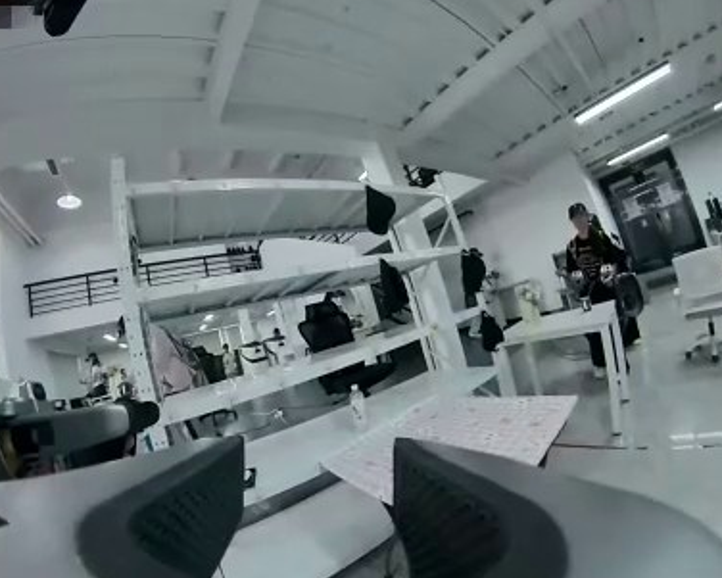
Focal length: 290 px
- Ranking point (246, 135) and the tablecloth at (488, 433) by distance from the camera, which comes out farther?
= point (246, 135)
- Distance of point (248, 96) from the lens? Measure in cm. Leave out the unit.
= 176.3
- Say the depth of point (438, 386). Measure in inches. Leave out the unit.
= 68.7
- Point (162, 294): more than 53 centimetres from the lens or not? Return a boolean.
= True
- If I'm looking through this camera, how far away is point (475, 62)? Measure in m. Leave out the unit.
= 2.045
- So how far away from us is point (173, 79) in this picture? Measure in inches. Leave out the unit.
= 54.0
